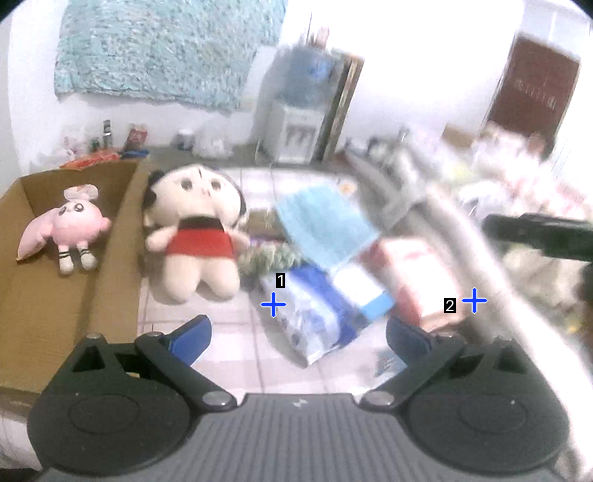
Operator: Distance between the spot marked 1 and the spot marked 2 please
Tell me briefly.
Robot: Straight-line distance, the spot marked 1 to the spot marked 2: 32.9 cm.
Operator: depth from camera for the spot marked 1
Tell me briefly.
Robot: The spot marked 1 appears at a camera distance of 34.8 cm.
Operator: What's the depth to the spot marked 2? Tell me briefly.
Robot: From where the picture was taken, the spot marked 2 is about 38.5 cm away.
